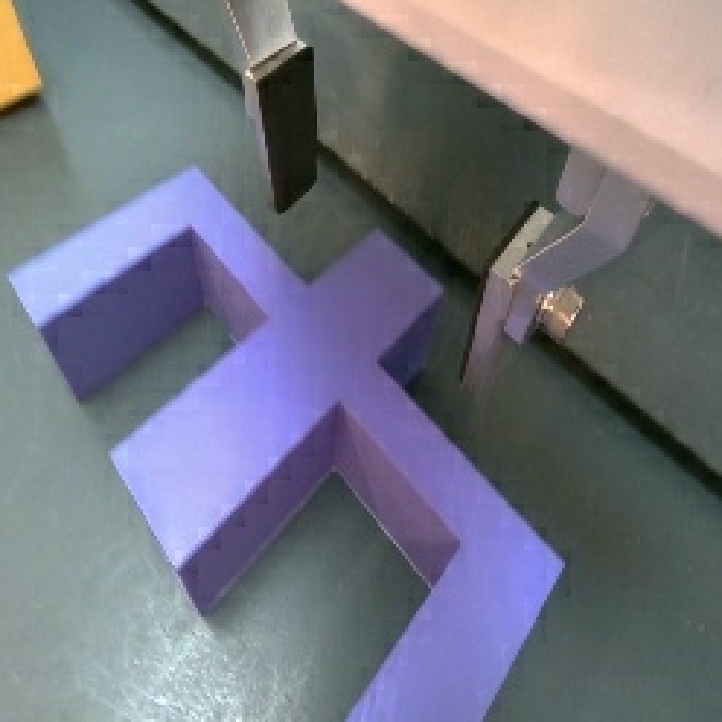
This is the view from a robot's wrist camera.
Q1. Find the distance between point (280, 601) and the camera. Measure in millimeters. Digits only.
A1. 129

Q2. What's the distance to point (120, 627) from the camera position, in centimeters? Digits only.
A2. 12.2

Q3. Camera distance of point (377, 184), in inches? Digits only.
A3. 8.1

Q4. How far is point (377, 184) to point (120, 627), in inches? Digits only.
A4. 6.3

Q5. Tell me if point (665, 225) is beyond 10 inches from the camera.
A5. No

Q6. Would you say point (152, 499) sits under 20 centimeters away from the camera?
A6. Yes

